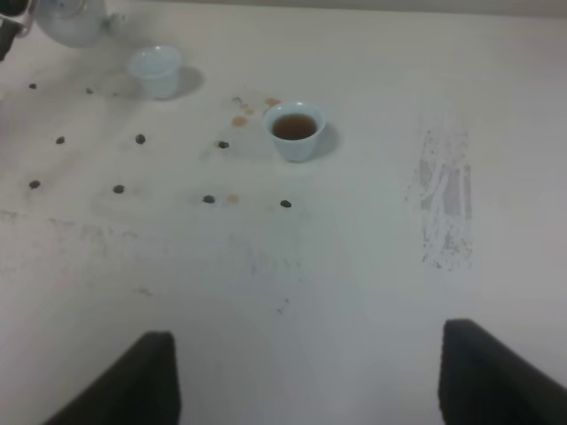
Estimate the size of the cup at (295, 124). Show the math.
Real size ~ 5.6 cm
Opposite edges: (282, 102), (312, 153)
Size in pixels = sqrt((312 - 282)**2 + (153 - 102)**2) = 59 px
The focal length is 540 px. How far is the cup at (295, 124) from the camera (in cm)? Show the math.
Depth = focal length * real size / size in pixels = 540 * 5.6 / 59 = 51.3 cm
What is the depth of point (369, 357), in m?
0.388
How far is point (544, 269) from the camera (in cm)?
42.7
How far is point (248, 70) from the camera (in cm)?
63.7
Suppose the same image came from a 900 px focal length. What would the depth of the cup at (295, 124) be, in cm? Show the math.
Depth = focal length * real size / size in pixels = 900 * 5.6 / 59 = 85.4 cm
